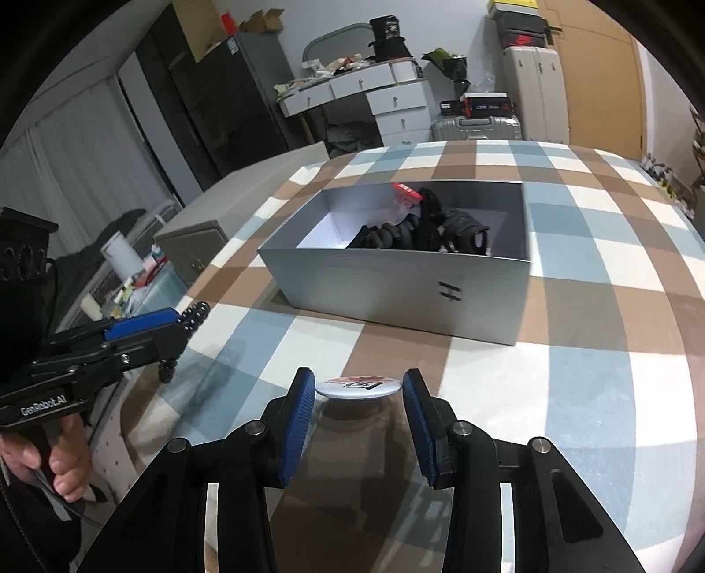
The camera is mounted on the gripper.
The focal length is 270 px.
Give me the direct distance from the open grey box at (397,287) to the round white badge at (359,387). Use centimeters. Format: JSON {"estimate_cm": 6.3}
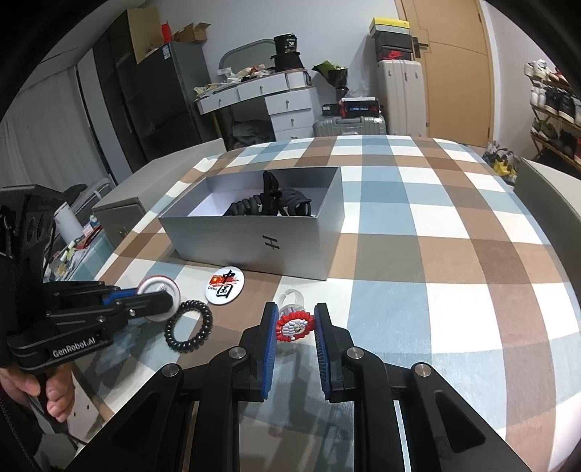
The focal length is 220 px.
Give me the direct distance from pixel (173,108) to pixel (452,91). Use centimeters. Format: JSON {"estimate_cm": 253.5}
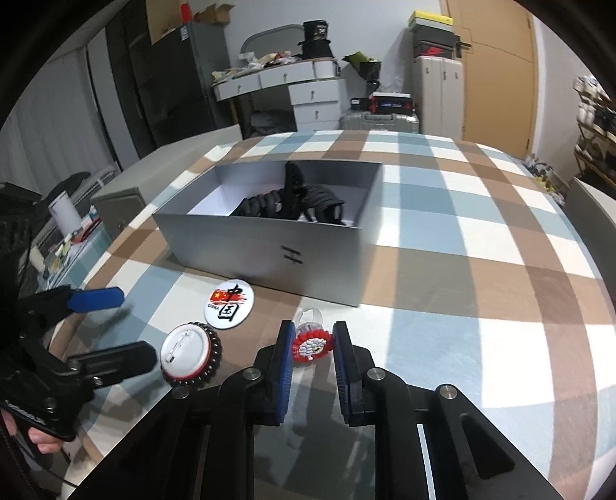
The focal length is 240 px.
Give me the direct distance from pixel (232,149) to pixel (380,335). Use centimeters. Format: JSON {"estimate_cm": 54.3}
